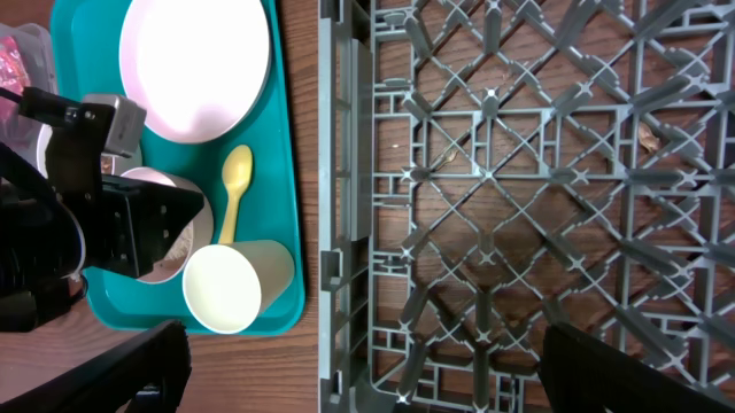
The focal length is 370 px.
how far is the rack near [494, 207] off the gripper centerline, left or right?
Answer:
right 11.0 centimeters
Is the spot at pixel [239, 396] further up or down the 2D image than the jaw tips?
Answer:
down
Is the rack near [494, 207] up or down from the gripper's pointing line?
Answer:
down
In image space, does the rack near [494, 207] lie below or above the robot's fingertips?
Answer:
above
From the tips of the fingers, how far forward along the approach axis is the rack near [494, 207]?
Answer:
around 21.8 centimeters
